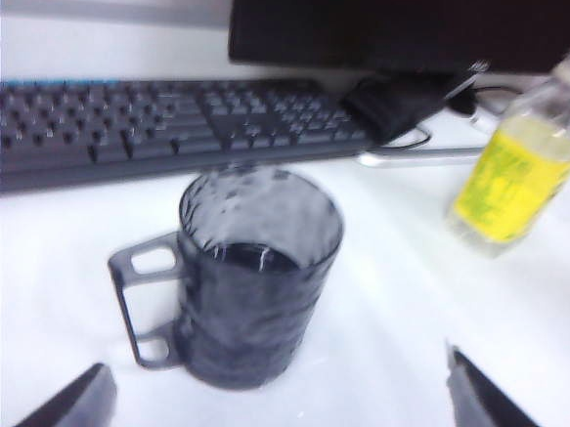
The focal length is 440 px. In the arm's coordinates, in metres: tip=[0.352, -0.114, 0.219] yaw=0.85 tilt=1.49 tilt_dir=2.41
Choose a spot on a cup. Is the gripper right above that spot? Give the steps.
Cup: pixel (256, 276)
Spot straight below the gripper: below the picture
Error right in the picture ≈ -0.009 m
Error up in the picture ≈ 0.071 m
Picture right, in the arm's axes = (cos(yaw), sin(yaw)) = (cos(0.85), sin(0.85)) = (0.660, 0.751)
Picture up, in the arm's axes = (-sin(yaw), cos(yaw)) = (-0.751, 0.660)
Move = error right × picture right + error up × picture up = -0.009 × (0.660, 0.751) + 0.071 × (-0.751, 0.660) = (-0.059, 0.040) m
Target = tip + move = (0.352, -0.114) + (-0.059, 0.040) = (0.293, -0.074) m
Length of the move = √((-0.059)² + 0.040²) = 0.071 m
Lined up (within 0.02 m)? 0.071 ≥ 0.02, so no
